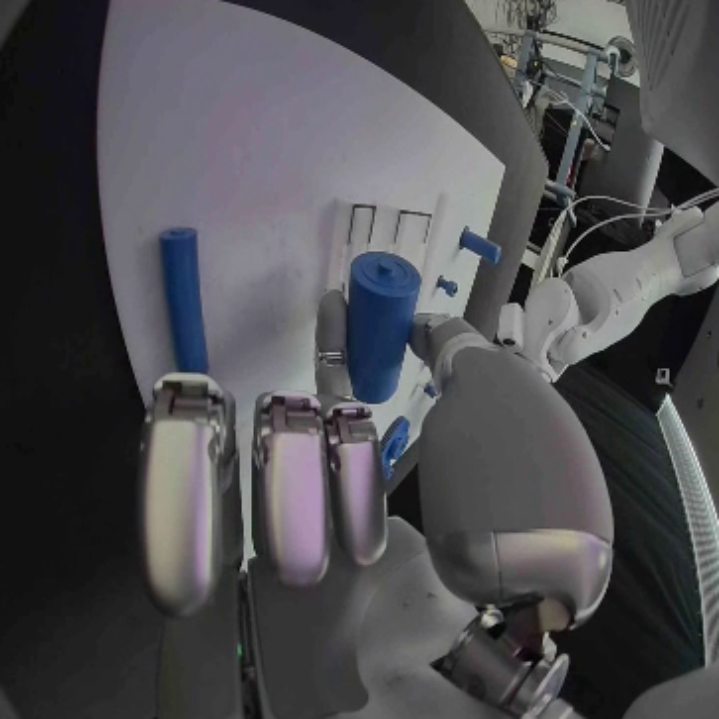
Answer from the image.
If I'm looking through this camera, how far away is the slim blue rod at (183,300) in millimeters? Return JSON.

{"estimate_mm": 87}

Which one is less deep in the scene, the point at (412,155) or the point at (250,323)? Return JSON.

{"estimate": "point at (250,323)"}

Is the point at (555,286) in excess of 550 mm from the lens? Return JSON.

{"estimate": false}

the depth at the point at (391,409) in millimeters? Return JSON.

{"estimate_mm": 314}

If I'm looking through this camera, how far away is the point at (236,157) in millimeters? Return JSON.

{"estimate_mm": 93}

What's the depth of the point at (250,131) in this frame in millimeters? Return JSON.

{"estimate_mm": 92}

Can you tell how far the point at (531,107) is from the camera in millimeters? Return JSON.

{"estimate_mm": 982}

